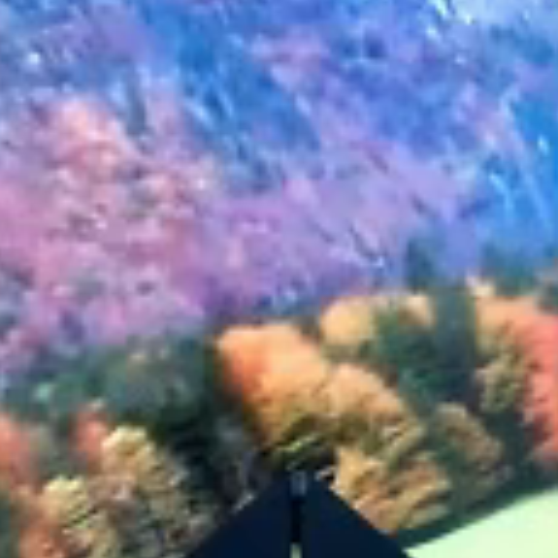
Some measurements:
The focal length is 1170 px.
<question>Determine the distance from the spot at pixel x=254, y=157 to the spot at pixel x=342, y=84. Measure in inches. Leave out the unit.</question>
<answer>1.5</answer>
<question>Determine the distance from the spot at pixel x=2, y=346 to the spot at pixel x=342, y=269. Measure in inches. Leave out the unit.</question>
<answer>4.5</answer>
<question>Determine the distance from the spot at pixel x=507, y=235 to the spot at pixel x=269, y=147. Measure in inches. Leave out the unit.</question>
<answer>3.4</answer>
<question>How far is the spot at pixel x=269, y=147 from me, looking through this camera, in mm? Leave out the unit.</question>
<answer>390</answer>
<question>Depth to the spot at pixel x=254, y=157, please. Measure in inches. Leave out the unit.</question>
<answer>15.3</answer>
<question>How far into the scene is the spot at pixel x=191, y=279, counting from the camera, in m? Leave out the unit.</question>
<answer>0.385</answer>
